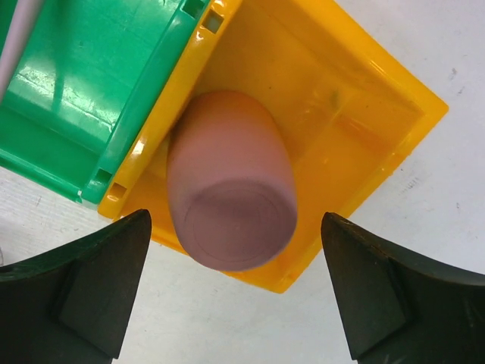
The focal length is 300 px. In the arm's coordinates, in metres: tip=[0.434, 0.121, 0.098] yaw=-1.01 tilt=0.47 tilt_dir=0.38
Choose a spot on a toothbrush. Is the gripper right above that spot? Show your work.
Toothbrush: at (12, 60)
Where the gripper would land: (235, 218)
Error right in the image ≈ -0.116 m
Error up in the image ≈ 0.073 m
Image right, in the arm's axes = (cos(yaw), sin(yaw)) = (cos(-1.01), sin(-1.01)) = (0.532, -0.847)
Image up, in the arm's axes = (-sin(yaw), cos(yaw)) = (0.847, 0.532)
Move = error right · image right + error up · image up = -0.116 · (0.532, -0.847) + 0.073 · (0.847, 0.532) = (0.000, 0.137) m
Target = tip + move = (0.434, 0.121) + (0.000, 0.137) = (0.434, 0.258) m
Length of the move = √(0.000² + 0.137²) = 0.137 m
Lined up (within 0.02 m)? 0.137 ≥ 0.02, so no
